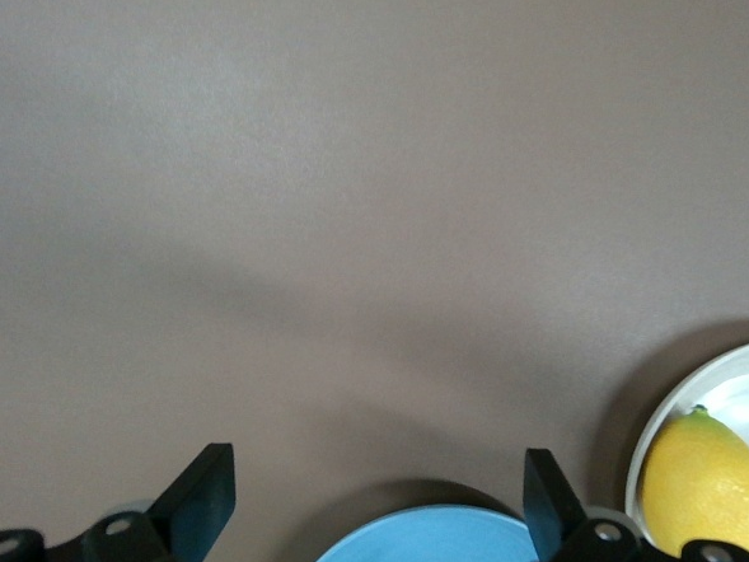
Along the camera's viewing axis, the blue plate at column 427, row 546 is 30.2cm out.
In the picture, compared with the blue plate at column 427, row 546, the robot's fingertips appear higher.
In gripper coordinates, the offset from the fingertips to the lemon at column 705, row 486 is 16.3cm to the right, 5.0cm down and 8.6cm forward.
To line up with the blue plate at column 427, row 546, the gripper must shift right.
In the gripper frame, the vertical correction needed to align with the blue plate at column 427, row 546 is 11.0cm down.
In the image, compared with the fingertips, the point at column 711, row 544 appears lower.
